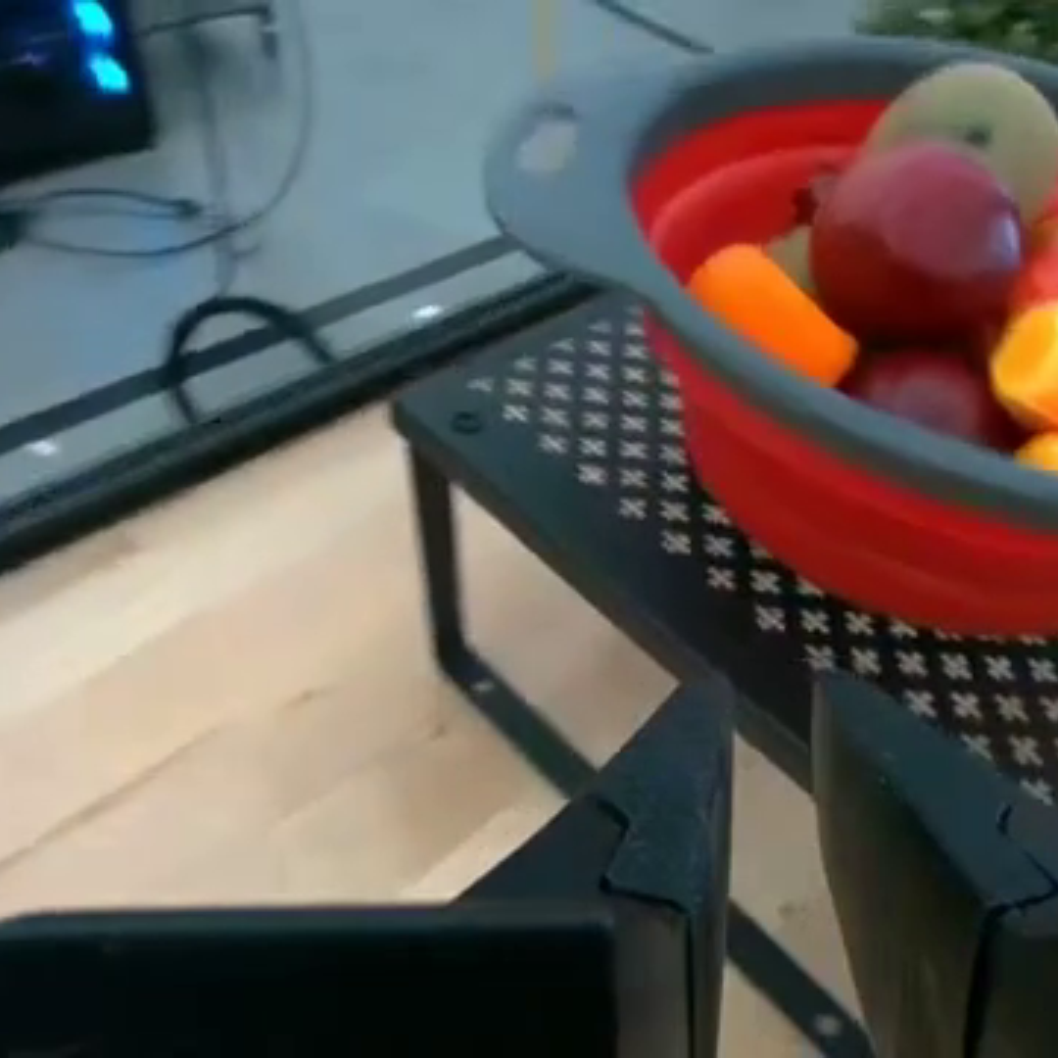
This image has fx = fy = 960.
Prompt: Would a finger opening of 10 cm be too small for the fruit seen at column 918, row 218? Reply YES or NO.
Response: NO

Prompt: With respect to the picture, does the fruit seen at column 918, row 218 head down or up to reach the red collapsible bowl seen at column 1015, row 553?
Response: Down

